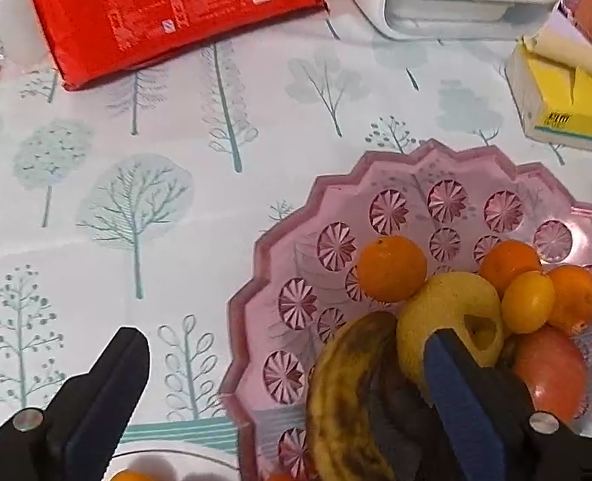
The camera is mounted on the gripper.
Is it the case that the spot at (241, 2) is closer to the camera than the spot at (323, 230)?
no

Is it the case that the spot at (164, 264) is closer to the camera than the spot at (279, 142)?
yes

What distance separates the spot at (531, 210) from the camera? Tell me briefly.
Looks like 26.3 cm.

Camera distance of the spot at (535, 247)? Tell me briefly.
Estimated at 26.6 cm.

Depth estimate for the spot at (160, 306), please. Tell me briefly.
28.0 cm from the camera.

